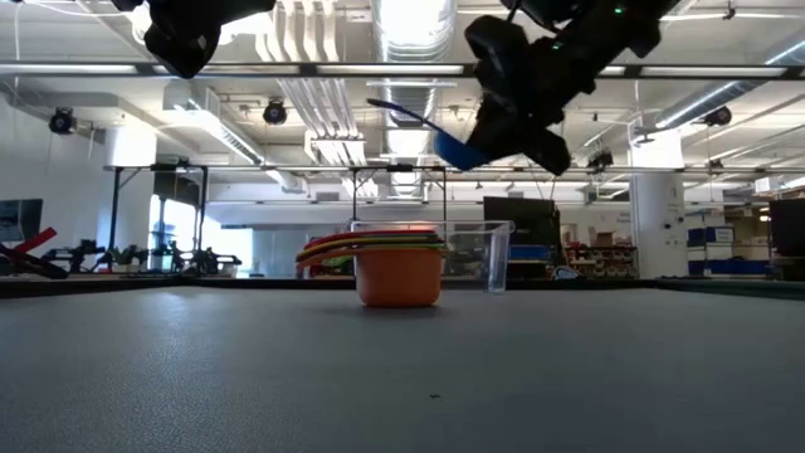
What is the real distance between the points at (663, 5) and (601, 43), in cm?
8.3
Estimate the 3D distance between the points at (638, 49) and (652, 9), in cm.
3.9
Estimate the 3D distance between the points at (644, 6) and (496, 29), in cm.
18.3
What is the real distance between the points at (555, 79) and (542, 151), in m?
0.10
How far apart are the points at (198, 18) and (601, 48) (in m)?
0.34
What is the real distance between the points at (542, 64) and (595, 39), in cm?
5.0
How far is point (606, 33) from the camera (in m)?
0.37
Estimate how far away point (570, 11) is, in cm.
40.4
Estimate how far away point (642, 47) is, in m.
0.39
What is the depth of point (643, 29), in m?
0.38
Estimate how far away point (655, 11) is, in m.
0.40
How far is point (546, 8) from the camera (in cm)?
39.2
